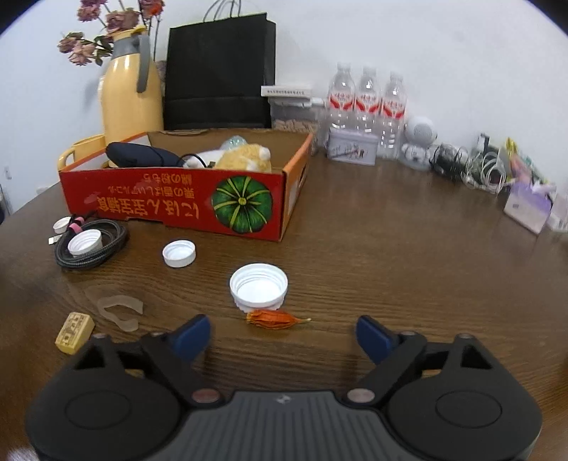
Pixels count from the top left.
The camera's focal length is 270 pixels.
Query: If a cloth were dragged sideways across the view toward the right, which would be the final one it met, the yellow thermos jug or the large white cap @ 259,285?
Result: the large white cap
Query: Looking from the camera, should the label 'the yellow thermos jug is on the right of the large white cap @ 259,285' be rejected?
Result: yes
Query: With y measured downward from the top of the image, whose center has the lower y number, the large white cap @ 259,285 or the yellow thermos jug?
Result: the yellow thermos jug
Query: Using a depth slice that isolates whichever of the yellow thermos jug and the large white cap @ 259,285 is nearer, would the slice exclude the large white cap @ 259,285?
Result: no
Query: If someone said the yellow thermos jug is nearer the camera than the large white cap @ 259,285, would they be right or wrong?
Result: wrong
